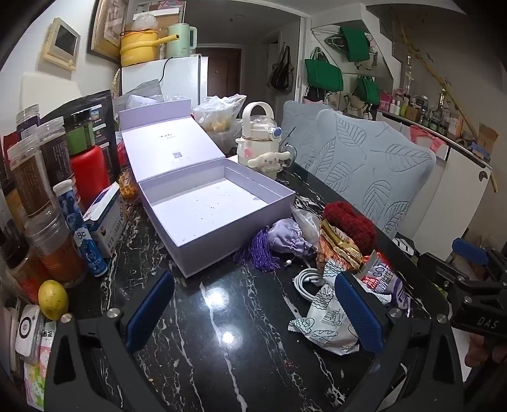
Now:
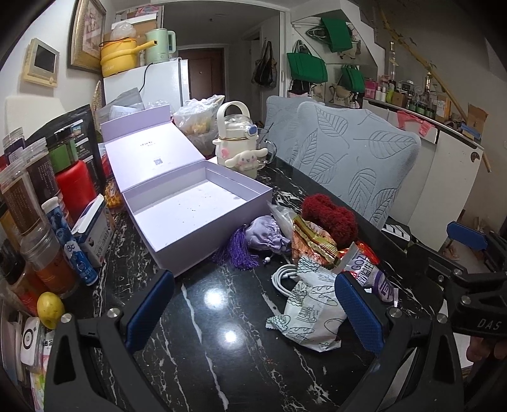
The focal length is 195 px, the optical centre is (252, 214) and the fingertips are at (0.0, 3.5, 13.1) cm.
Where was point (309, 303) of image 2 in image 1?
[335, 307]
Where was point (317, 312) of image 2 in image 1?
[343, 315]
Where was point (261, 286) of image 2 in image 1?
[282, 288]
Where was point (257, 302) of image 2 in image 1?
[278, 304]
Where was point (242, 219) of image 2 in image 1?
[265, 220]
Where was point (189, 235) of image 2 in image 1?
[212, 232]
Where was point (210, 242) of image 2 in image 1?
[232, 242]
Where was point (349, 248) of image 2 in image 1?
[371, 256]
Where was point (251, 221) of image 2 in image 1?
[273, 223]
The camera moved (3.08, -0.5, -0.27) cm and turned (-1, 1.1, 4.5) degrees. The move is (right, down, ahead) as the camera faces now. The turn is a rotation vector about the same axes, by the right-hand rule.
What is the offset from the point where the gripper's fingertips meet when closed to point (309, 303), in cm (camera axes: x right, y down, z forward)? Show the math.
Match in image 1: (335, 307)
Lens distortion: too large to triangulate
Depth by eye: about 17.4 cm
Right of the camera: about 5.7 cm
Down from the camera: about 8.9 cm
From the fingertips = (right, down, depth) - fingertips = (5.7, 8.9, 17.4) - (0.0, 3.5, 13.1) = (5.7, 5.4, 4.3) cm
If I closed now, would that point be between the fingertips? no
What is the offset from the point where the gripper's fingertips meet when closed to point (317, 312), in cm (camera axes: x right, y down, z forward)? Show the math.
Match in image 1: (343, 315)
Lens distortion: too large to triangulate
Depth by eye: about 16.7 cm
Right of the camera: about 6.4 cm
Down from the camera: about 9.6 cm
From the fingertips = (right, down, depth) - fingertips = (6.4, 9.6, 16.7) - (0.0, 3.5, 13.1) = (6.4, 6.1, 3.6) cm
If I closed now, would that point be between the fingertips? no
